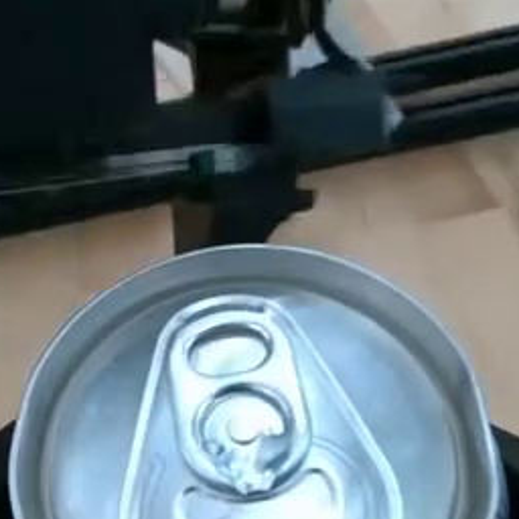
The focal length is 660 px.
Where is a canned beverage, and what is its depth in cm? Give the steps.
Position in the image: (260, 491)
Opposite edges: (11, 478), (501, 478)
Size in pixels = 501 - 11 = 490 px
Real size ≈ 5.8 cm
Depth = focal length × real size / size in pixels = 660 × 5.8 / 490 = 7.8 cm
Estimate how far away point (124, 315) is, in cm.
9.6
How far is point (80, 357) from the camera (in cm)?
9.3
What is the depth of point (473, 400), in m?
0.082
